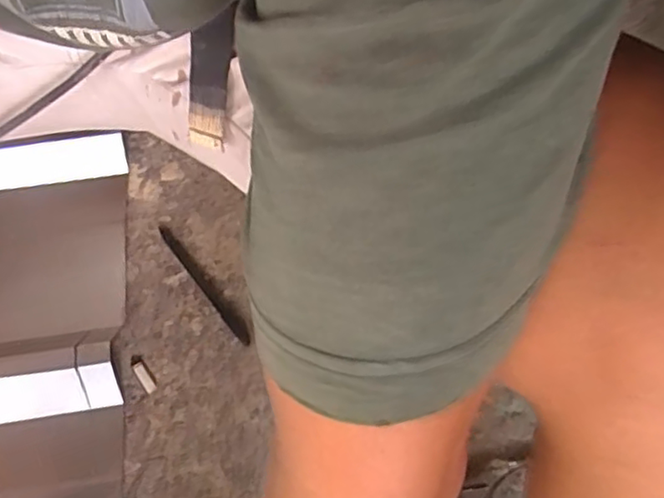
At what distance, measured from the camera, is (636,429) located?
7.71 inches

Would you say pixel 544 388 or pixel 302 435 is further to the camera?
pixel 544 388

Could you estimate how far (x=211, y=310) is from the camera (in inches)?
23.57

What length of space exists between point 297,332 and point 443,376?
0.147 feet

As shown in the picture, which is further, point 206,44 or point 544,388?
point 206,44

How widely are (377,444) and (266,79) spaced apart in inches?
4.34

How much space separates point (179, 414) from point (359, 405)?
1.359 ft

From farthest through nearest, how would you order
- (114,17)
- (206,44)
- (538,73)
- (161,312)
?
(161,312)
(206,44)
(114,17)
(538,73)

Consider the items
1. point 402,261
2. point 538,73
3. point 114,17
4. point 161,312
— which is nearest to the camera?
point 538,73

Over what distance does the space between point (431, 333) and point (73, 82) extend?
336 millimetres

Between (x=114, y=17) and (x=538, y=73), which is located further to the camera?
(x=114, y=17)

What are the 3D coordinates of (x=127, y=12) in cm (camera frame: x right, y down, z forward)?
(-8.1, -9.4, 24.8)

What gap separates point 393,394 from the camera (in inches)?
7.04

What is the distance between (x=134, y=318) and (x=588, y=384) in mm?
481

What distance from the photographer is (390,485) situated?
193mm

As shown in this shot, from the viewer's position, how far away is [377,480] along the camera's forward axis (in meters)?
0.192

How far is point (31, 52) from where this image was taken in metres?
0.425

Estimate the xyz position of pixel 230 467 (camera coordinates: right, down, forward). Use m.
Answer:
(-0.086, 0.187, 0.533)

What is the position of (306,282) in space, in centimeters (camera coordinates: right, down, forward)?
(-0.7, 0.9, 17.4)

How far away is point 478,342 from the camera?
182 millimetres

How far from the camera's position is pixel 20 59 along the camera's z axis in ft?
1.403

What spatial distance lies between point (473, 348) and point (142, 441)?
1.445 ft

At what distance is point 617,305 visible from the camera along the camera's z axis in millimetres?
189
